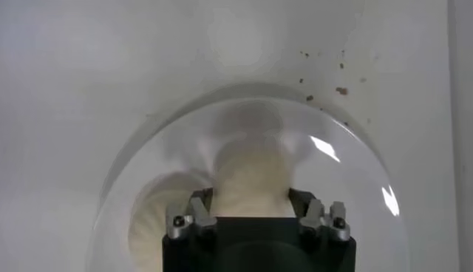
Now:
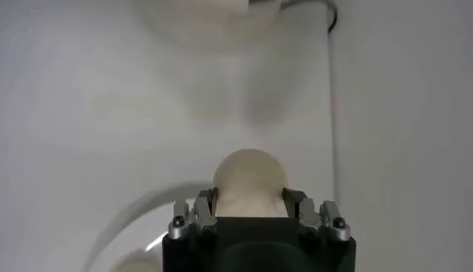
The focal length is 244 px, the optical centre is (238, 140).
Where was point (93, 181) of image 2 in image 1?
[101, 81]
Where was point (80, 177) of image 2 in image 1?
[82, 76]
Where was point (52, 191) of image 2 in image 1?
[45, 95]
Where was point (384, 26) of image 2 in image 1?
out of view
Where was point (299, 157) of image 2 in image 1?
[397, 53]
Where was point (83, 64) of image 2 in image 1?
out of view
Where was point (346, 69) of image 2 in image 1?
out of view
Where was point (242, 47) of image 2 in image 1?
out of view
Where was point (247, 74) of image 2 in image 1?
out of view
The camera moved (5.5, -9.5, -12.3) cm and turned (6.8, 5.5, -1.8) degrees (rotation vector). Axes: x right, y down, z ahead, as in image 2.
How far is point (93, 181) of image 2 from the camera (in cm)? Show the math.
In image 1: (101, 81)
Lens distortion: small
Without the rotation = (101, 81) rotated by (-6.8, -5.5, 1.8) degrees = (74, 104)
Disparity in y = 104 - 181 = -77 px
Pixels from centre = 104 - 140 = -36 px
Depth = (focal length × move down - pixels from centre × move ahead) / disparity = (244 × (-9.5) - (-36) × (-12.3)) / (-77) = (-2318 - 442.8) / (-77) = -2760.8 / (-77) = 35.9 cm
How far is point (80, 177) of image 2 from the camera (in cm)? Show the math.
In image 1: (82, 76)
Lens distortion: small
Without the rotation = (82, 76) rotated by (-6.8, -5.5, 1.8) degrees = (53, 97)
Disparity in y = 97 - 177 = -80 px
Pixels from centre = 97 - 140 = -43 px
Depth = (focal length × move down - pixels from centre × move ahead) / disparity = (244 × (-9.5) - (-43) × (-12.3)) / (-80) = (-2318 - 528.9) / (-80) = -2846.9 / (-80) = 35.6 cm
